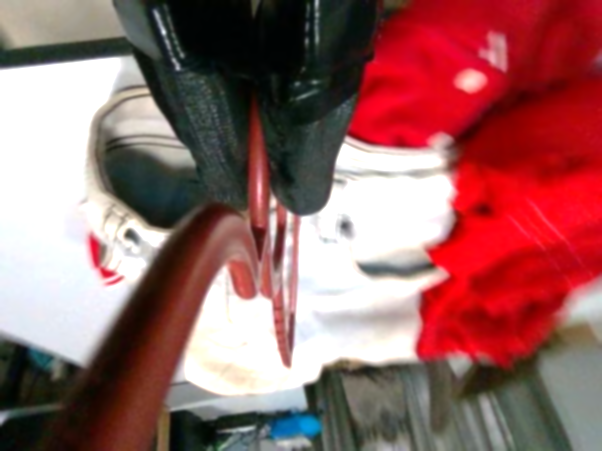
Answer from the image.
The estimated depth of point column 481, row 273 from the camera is thirty centimetres.
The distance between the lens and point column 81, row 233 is twenty-eight centimetres.
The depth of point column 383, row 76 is seventeen centimetres.
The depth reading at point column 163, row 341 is four centimetres.
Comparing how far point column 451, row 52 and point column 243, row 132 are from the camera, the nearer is point column 243, row 132.
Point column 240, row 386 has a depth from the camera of forty centimetres.
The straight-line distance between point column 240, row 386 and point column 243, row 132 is thirty-nine centimetres.
